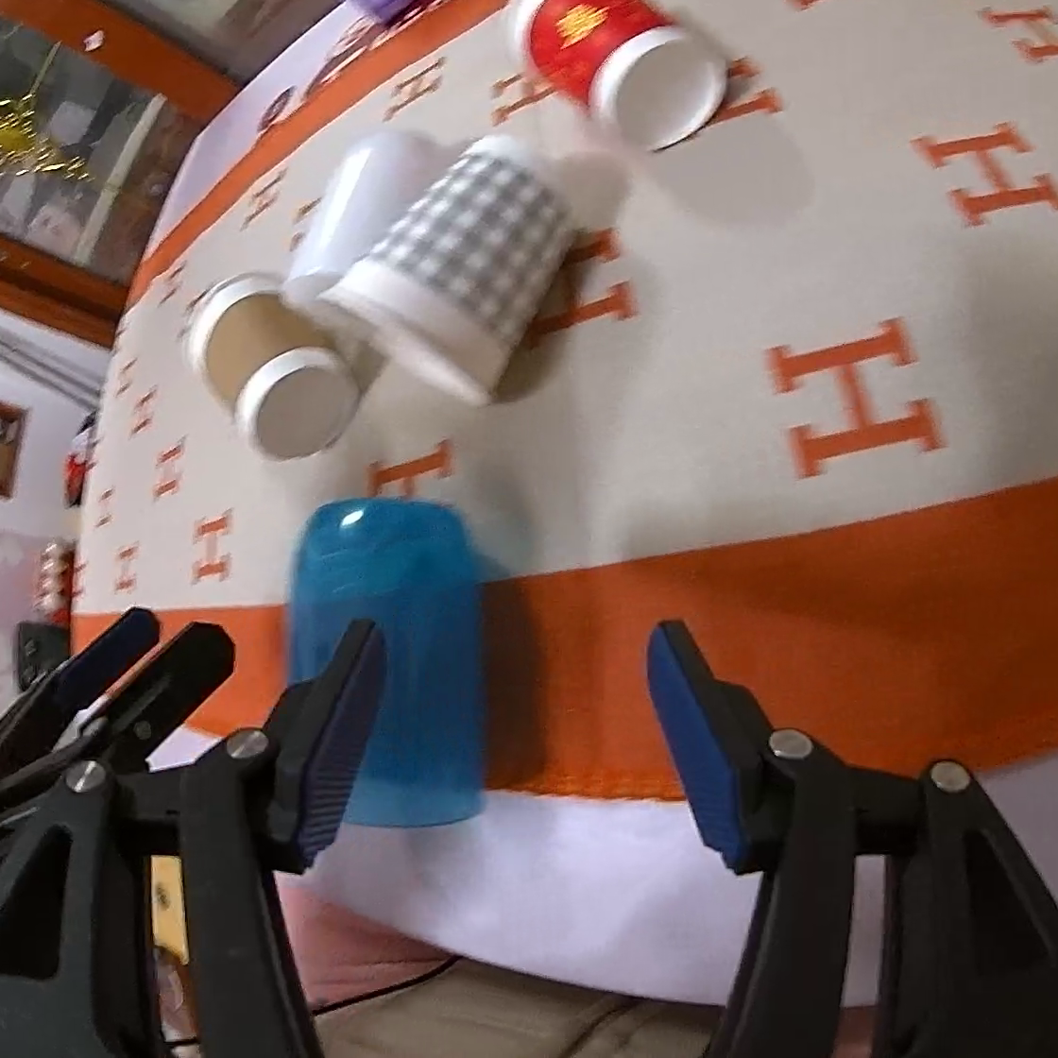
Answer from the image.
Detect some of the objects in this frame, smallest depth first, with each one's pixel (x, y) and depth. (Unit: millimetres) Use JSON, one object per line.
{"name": "blue plastic cup", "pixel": [409, 568], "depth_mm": 167}
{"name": "gray checkered paper cup", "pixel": [451, 290], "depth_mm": 174}
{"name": "white cup", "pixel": [381, 175], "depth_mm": 230}
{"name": "white cup", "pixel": [288, 392], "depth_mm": 236}

